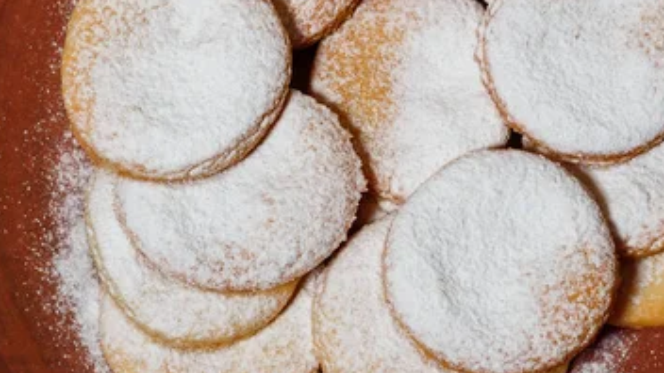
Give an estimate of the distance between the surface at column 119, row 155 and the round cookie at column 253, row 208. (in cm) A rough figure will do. 4cm
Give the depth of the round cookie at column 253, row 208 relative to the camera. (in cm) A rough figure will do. 48cm
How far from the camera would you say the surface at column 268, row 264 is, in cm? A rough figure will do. 48cm
